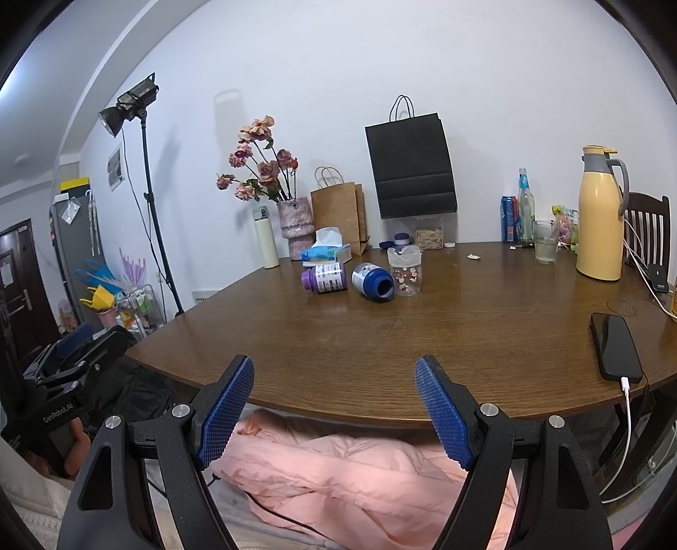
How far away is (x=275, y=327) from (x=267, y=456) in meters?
0.255

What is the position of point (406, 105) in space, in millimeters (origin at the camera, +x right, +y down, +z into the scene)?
(259, -651, 740)

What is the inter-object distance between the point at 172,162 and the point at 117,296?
131.6 cm

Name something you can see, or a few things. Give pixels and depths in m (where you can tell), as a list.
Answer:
- black phone (615,347)
- yellow thermos (599,215)
- purple bottle (323,277): 0.580 m
- clear glass cup (404,272)
- pink cloth (359,469): 0.221 m
- brown table (444,337): 0.347 m

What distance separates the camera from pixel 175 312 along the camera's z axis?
1.676 metres

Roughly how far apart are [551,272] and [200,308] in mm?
926

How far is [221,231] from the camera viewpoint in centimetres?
123.8

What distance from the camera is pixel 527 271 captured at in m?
0.500

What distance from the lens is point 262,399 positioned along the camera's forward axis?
292 mm

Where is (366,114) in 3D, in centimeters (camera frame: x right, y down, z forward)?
(11.9, -64.0, 80.3)

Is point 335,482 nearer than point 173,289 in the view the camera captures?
Yes

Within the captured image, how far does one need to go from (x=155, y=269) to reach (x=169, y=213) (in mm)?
521

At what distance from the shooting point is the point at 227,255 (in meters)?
1.277

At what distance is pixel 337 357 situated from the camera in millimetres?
355

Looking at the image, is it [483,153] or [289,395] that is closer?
[289,395]

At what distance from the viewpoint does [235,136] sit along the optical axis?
1011mm

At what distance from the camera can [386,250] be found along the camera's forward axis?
36.79 inches

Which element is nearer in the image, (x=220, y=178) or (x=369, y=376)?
(x=369, y=376)
